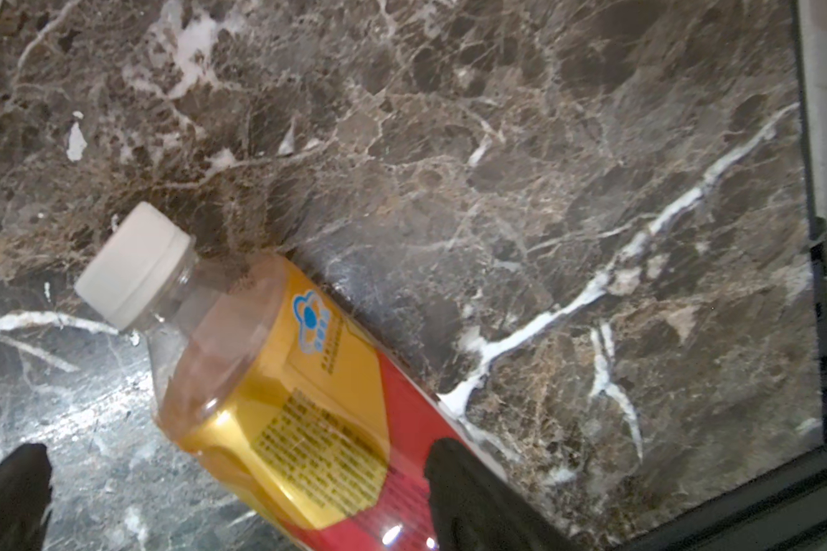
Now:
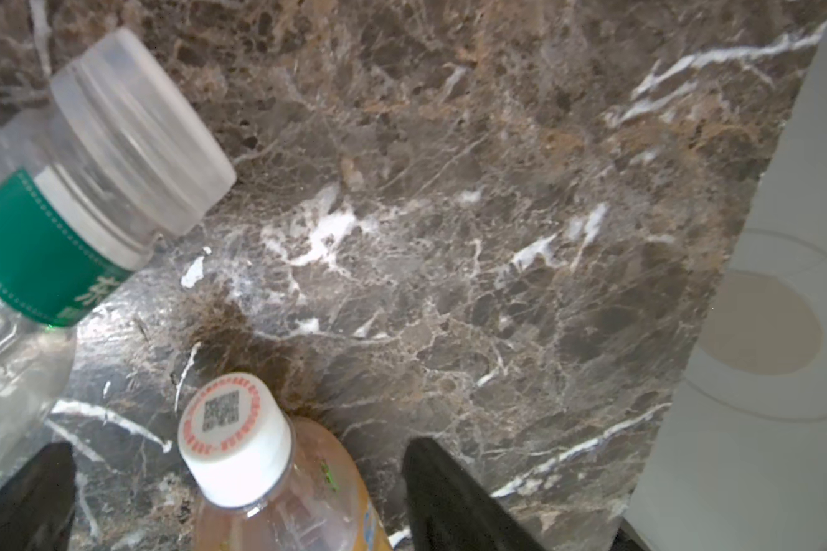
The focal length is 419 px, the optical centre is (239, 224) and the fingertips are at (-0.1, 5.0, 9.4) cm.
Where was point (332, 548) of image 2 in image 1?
[253, 323]
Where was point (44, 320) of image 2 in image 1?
out of view
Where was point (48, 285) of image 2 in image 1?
out of view
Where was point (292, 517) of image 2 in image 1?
[207, 313]
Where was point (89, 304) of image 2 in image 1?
out of view
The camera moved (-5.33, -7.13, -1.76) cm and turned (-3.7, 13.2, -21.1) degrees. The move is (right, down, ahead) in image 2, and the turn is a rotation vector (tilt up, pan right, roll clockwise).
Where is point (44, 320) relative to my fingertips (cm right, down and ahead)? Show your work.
Same point in image 1: out of view, so can't triangulate
Depth ≈ 8.2 cm
Right of the camera = (x − centre x) × depth / focal length = (44 − 239) × 8.2 / 419 = -3.8 cm
Down from the camera = (y − centre y) × depth / focal length = (320 − 224) × 8.2 / 419 = 1.9 cm
From the fingertips = (right, down, depth) − fingertips = (-3.8, 1.9, 8.2) − (-0.1, 5.0, 9.4) = (-3.7, -3.1, -1.2) cm
Between the fingers? no
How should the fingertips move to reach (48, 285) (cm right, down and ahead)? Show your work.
Same point in image 1: out of view, so can't triangulate
Depth ≈ 7.8 cm
Right of the camera = (x − centre x) × depth / focal length = (48 − 239) × 7.8 / 419 = -3.6 cm
Down from the camera = (y − centre y) × depth / focal length = (285 − 224) × 7.8 / 419 = 1.1 cm
From the fingertips = (right, down, depth) − fingertips = (-3.6, 1.1, 7.8) − (-0.1, 5.0, 9.4) = (-3.5, -3.9, -1.6) cm
Between the fingers? no
